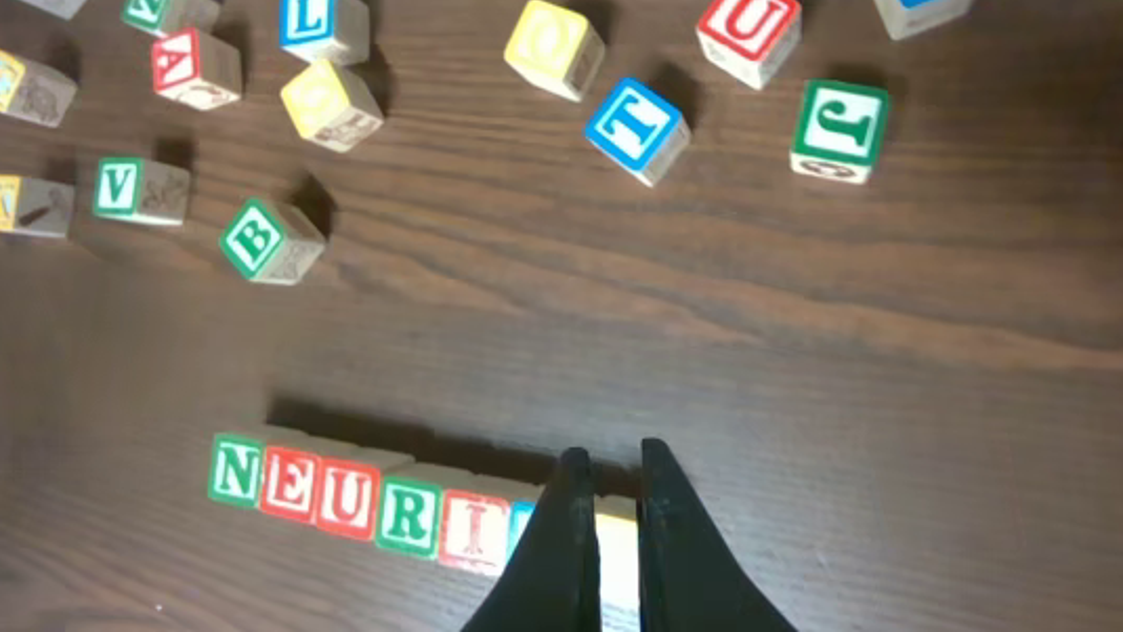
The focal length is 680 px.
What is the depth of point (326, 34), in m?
0.324
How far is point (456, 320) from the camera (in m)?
0.321
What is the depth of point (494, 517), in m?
0.273
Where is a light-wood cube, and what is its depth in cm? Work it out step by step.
Location: (26, 89)
Endpoints: (18, 115), (35, 64)
Apparent span = √((35 - 18)² + (115 - 64)²) = 54 px
True span ≈ 3.1 cm
Distance = focal length · true span / apparent span = 680 · 3.1 / 54 = 39.0 cm
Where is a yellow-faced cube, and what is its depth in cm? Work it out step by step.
Location: (334, 110)
Endpoints: (305, 72), (356, 141)
Apparent span = √((356 - 305)² + (141 - 72)²) = 86 px
True span ≈ 3.9 cm
Distance = focal length · true span / apparent span = 680 · 3.9 / 86 = 30.8 cm
